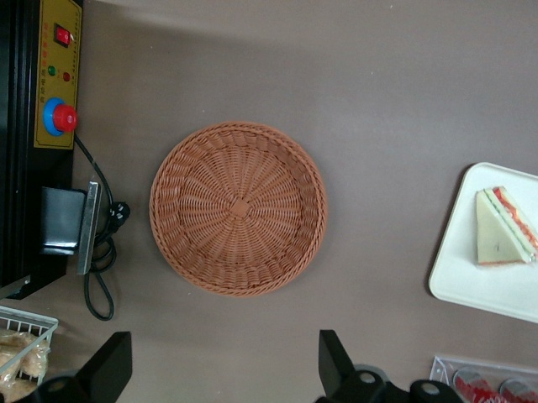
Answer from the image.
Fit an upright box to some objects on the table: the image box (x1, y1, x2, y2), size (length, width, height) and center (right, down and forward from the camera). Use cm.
round wicker basket: [150, 122, 327, 296]; [28.0, 27.8, 5.6]; [-5.0, 1.3, 56.0] cm

